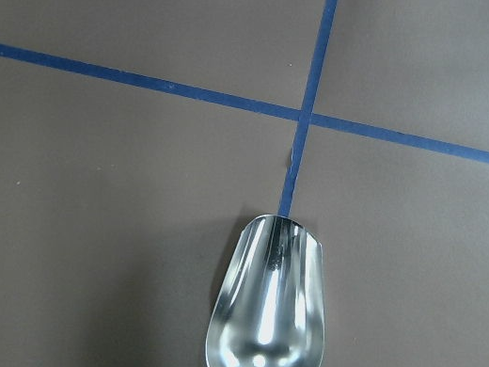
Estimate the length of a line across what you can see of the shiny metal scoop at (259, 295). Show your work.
Real size ≈ 8.9 cm
Opposite edges: (219, 295), (323, 295)
Size in pixels = 323 - 219 = 104 px
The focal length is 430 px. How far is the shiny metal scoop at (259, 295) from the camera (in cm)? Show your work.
Distance from the camera = focal length * real size / size in pixels = 430 * 8.9 / 104 = 36.8 cm
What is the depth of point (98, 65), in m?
0.36
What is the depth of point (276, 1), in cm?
36.9
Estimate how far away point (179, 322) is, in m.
0.38
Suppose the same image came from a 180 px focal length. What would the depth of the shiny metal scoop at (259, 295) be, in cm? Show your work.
Distance from the camera = focal length * real size / size in pixels = 180 * 8.9 / 104 = 15.4 cm
